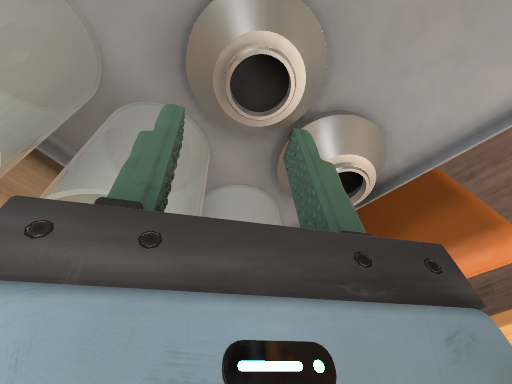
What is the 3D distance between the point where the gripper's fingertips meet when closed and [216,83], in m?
0.061

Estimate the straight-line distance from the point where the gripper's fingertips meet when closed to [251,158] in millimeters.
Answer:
126

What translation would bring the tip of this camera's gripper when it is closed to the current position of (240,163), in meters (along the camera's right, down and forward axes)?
(-0.006, 0.003, 0.128)

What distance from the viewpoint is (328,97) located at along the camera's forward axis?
0.788 feet

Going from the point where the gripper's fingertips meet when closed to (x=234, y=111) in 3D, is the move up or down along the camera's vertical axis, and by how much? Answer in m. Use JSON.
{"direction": "up", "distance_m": 0.028}

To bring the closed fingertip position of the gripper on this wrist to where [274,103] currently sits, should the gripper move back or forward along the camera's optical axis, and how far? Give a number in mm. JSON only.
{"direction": "forward", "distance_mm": 92}

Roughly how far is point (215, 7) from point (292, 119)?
0.095 metres

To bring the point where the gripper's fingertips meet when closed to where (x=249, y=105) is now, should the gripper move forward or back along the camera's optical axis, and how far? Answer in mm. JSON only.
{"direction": "forward", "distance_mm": 92}

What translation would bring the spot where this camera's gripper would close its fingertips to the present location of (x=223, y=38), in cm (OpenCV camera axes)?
(-1.1, -6.7, 2.7)

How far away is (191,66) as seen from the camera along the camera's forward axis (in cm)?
20.3

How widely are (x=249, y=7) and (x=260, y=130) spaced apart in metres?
0.085

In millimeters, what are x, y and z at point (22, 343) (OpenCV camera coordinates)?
(-33, 22, 39)

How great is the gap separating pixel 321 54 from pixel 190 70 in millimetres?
97

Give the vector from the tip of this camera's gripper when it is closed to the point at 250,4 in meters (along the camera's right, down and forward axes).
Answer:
(0.006, -0.088, 0.027)

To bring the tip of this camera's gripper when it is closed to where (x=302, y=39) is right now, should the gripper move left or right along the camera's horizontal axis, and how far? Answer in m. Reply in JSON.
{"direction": "right", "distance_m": 0.041}

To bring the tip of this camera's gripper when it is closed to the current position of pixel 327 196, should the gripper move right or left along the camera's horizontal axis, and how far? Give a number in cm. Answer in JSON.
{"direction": "right", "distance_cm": 3.7}

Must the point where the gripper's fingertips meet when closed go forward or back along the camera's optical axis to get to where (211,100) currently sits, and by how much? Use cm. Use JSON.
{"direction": "forward", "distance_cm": 5.5}

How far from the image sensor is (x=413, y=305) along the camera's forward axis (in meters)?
0.063

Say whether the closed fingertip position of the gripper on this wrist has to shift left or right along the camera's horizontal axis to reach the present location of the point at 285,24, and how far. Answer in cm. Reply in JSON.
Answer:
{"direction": "right", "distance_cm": 2.9}

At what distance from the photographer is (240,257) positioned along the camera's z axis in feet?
0.198
